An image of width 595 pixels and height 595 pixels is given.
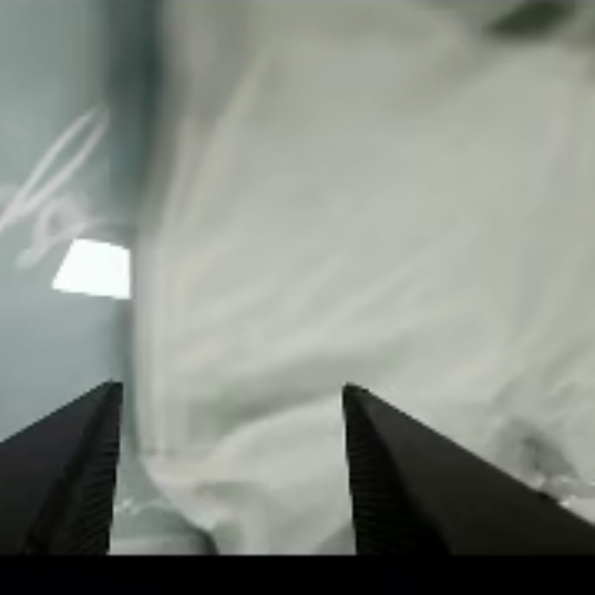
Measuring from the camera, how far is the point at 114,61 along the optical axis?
0.198m

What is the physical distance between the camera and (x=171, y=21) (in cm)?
19.4

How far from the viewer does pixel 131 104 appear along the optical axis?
207 millimetres

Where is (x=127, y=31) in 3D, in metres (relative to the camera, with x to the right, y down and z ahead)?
(-0.042, -0.066, 0.196)

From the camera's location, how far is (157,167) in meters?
0.220

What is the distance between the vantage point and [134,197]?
0.224 metres

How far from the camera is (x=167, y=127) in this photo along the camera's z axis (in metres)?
0.213

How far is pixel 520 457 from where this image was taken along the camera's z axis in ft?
1.415

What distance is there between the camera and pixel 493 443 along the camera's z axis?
0.408 m

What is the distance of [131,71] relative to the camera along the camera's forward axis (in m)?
0.202
